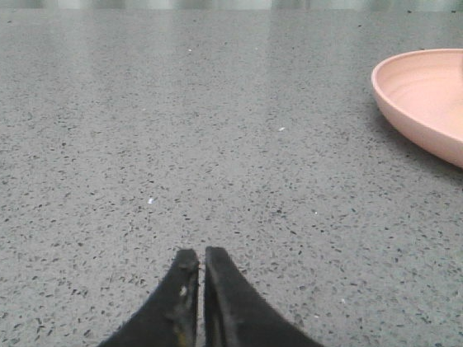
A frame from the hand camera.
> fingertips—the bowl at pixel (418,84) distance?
approx. 30.6 cm
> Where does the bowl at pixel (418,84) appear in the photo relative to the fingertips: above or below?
above
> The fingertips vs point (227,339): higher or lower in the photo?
higher
